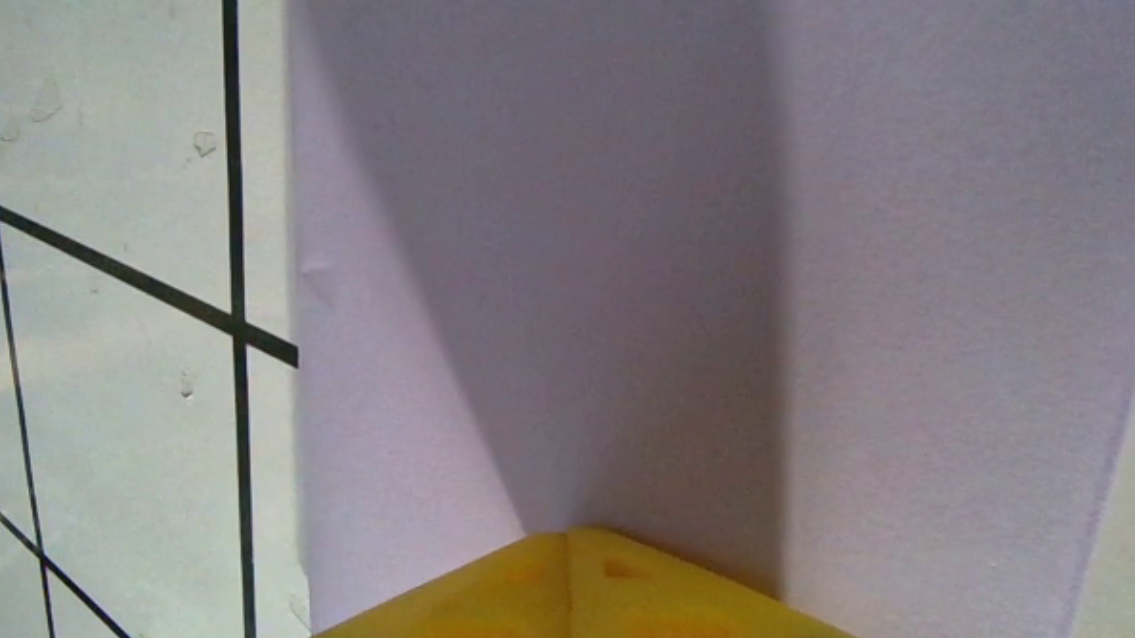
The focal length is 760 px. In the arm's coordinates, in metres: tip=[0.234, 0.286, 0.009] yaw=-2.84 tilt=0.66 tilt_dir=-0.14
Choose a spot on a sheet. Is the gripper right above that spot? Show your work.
Sheet: pixel (706, 174)
Going straight down, the gripper lands at: (576, 568)
Gap right in the picture ~ 0.017 m
Gap up in the picture ~ 0.049 m
Picture right, in the arm's axes = (cos(yaw), sin(yaw)) = (cos(-2.84), sin(-2.84)) = (-0.955, -0.297)
Picture up, in the arm's axes = (-sin(yaw), cos(yaw)) = (0.297, -0.955)
Move = gap right * picture right + gap up * picture up = 0.017 * (-0.955, -0.297) + 0.049 * (0.297, -0.955) = (-0.002, -0.052) m
Goal = tip + move = (0.234, 0.286) + (-0.002, -0.052) = (0.232, 0.234) m
Distance to move = sqrt((-0.002)**2 + (-0.052)**2) = 0.052 m
Lined up (within 0.02 m)? 0.052 >= 0.02, so no
